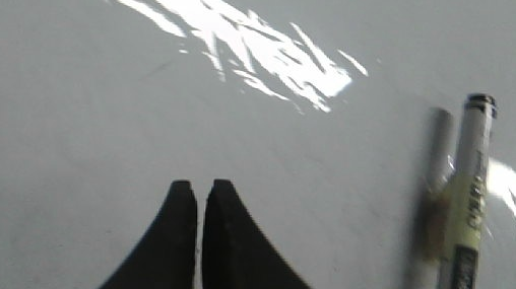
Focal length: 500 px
Question: How far should the fingers shift up or down, in the wrist frame, to be in line with the marker located at (x=464, y=226)?
Options: down by 8 centimeters | up by 8 centimeters
Answer: down by 8 centimeters

Question: left/right distance from the fingertips to the marker located at (x=464, y=226)
Options: left by 12 centimeters | right by 12 centimeters
Answer: right by 12 centimeters

Question: Advance the TCP 17 centimeters along its approach direction: would it remain short of the marker located at (x=464, y=226)?
Options: No | Yes
Answer: No

